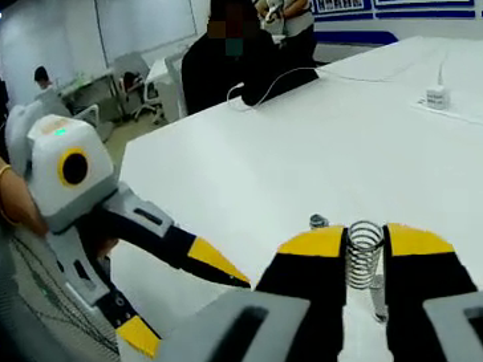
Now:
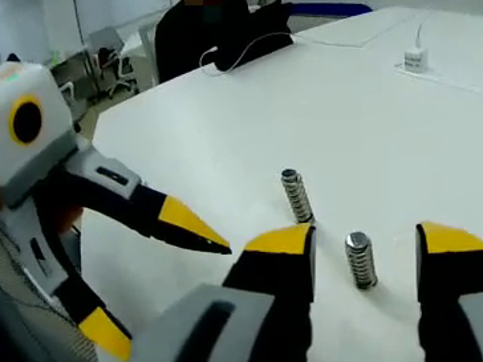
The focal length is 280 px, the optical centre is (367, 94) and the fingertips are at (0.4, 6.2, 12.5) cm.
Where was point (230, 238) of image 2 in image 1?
[250, 275]
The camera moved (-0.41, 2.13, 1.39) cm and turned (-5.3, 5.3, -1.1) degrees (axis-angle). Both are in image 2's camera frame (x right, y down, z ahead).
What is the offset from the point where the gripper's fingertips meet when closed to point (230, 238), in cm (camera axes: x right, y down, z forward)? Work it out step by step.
Match in image 1: (250, 275)
Lens distortion: too large to triangulate
Estimated depth ≈ 20.2 cm
Right of the camera ≈ -12.1 cm
Down from the camera ≈ 12.7 cm
Offset = (right, down, depth) - fingertips = (-12.1, 12.7, 20.2) - (0.4, 6.2, 12.5) = (-12.5, 6.5, 7.7) cm
Would the fingertips close on that exact spot? no
